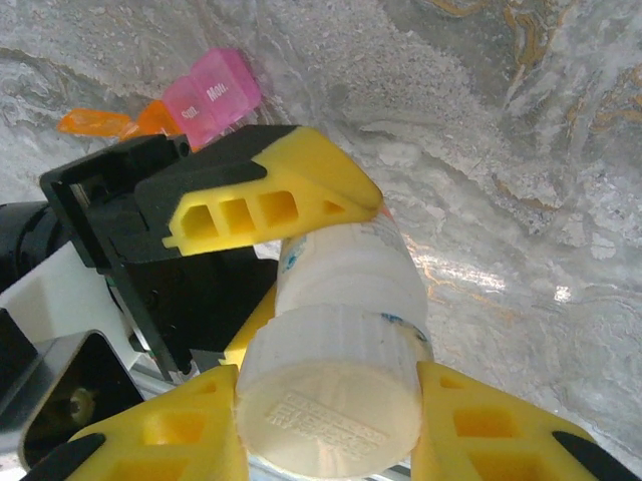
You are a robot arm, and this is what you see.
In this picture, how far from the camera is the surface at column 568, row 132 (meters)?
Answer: 0.198 m
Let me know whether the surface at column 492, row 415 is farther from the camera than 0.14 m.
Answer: No
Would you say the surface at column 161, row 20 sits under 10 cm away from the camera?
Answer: No
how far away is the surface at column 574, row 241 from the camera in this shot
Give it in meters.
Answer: 0.220 m
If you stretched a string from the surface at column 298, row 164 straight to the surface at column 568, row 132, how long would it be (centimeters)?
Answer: 16.1 cm
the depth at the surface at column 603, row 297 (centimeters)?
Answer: 22.8 cm
